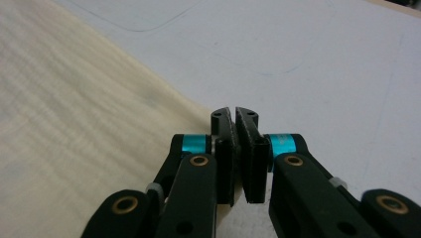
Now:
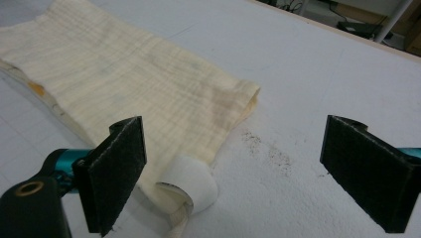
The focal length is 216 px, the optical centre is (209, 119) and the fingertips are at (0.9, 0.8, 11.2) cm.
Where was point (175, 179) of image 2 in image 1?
out of view
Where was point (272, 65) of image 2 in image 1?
[301, 66]
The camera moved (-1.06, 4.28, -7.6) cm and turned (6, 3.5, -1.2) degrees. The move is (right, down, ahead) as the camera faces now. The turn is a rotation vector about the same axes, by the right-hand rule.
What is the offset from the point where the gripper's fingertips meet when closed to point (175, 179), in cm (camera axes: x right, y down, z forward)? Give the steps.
Same point in image 1: out of view, so can't triangulate
Estimated depth ≈ 14.1 cm
Right of the camera = (x − centre x) × depth ÷ focal length = (175 − 209) × 14.1 ÷ 216 = -2.2 cm
Down from the camera = (y − centre y) × depth ÷ focal length = (179 − 119) × 14.1 ÷ 216 = 3.9 cm
Offset = (right, down, depth) − fingertips = (-2.2, 3.9, 14.1) − (0.9, 0.8, 11.2) = (-3.1, 3.1, 2.9) cm
Is that point where the fingertips would close? no
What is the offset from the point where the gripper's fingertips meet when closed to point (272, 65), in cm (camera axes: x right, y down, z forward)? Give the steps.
Same point in image 1: (301, 66)
Lens distortion: small
With the camera's turn undone = (301, 66) rotated by (-6, -3.5, 1.2) degrees = (285, 92)
Parallax in y = 92 − 65 = 27 px
Pixels from centre = 92 − 119 = -27 px
Depth = (focal length × move down − pixels from centre × move ahead) ÷ parallax = (216 × 4.28 − (-27) × (-7.6)) ÷ 27 = (924.48 − 205.2) ÷ 27 = 719.28 ÷ 27 = 26.6 cm
Right of the camera = (x − centre x) × depth ÷ focal length = (272 − 209) × 26.6 ÷ 216 = 7.8 cm
Down from the camera = (y − centre y) × depth ÷ focal length = (65 − 119) × 26.6 ÷ 216 = -6.7 cm
Offset = (right, down, depth) − fingertips = (7.8, -6.7, 26.6) − (0.9, 0.8, 11.2) = (6.9, -7.5, 15.4) cm
Is that point where the fingertips would close? no
